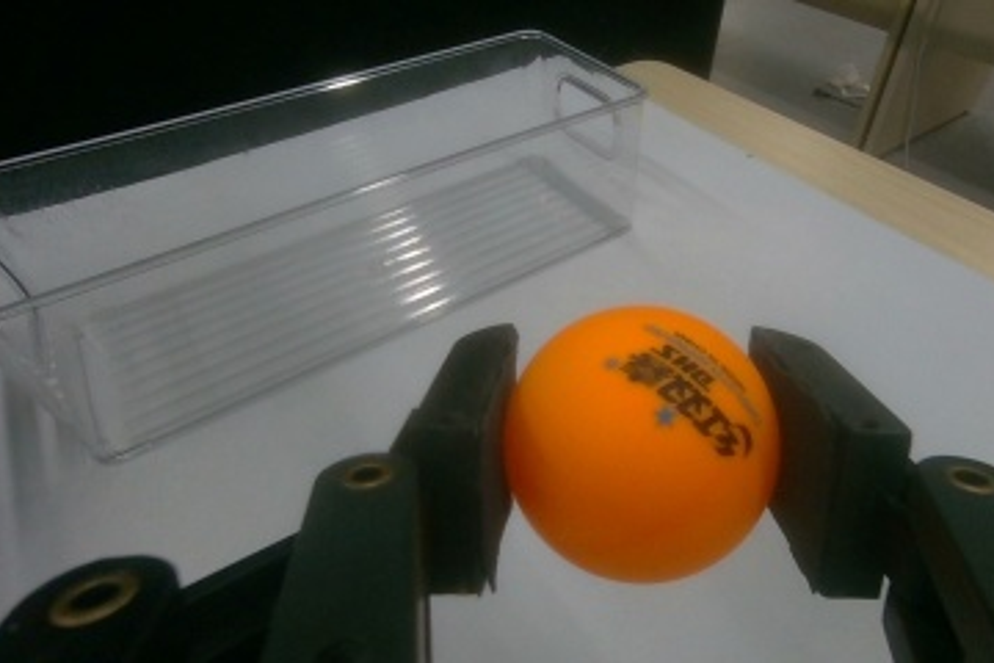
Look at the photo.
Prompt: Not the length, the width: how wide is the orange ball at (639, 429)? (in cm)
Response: 3.5 cm.

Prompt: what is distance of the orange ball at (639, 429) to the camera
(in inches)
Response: 2.7 in.

